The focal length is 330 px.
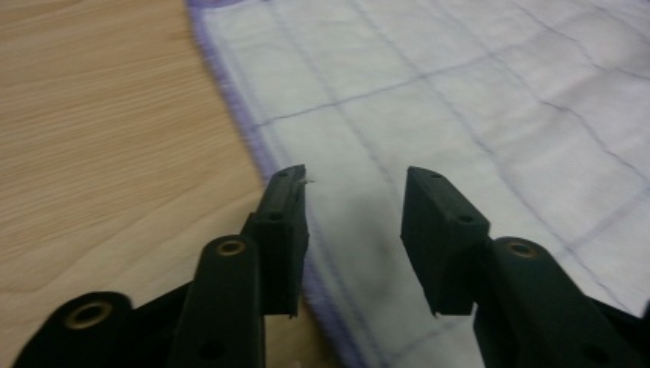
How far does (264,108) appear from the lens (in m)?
0.149

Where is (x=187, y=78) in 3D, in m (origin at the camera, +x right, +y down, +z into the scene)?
(-0.065, -0.050, 0.157)

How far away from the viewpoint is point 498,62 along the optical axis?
0.562 feet

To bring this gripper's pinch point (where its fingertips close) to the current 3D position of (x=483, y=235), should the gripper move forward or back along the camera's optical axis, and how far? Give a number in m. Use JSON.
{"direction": "back", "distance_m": 0.043}

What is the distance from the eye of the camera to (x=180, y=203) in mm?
123

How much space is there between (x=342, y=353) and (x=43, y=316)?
0.092m

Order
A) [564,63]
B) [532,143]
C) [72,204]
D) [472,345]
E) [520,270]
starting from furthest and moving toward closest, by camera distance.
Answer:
[564,63]
[532,143]
[72,204]
[472,345]
[520,270]

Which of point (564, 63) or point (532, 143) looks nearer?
point (532, 143)

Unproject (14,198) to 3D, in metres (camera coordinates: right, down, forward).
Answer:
(-0.115, 0.005, 0.122)

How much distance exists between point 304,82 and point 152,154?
0.074 meters

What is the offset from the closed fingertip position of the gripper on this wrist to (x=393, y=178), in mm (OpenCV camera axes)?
(17, -10, 18)

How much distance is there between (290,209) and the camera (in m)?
0.078

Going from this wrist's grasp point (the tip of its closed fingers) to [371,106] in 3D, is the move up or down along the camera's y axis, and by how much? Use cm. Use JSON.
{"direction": "up", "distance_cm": 4.3}

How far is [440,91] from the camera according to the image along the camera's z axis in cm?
15.9

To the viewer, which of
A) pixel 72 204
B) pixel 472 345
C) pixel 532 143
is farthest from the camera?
pixel 532 143

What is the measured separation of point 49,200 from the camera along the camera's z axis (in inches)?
4.81

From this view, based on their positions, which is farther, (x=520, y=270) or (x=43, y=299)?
(x=43, y=299)

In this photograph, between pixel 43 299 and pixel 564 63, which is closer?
pixel 43 299

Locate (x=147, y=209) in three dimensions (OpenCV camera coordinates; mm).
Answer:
(-65, 9, 122)

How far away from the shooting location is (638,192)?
0.436 ft

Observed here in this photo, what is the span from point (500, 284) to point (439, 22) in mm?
172

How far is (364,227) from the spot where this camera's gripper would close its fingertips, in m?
0.012

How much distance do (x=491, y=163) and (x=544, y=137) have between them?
32mm

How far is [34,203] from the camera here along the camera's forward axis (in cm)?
12.1

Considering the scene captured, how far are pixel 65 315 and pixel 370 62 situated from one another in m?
0.156

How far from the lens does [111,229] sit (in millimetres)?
117
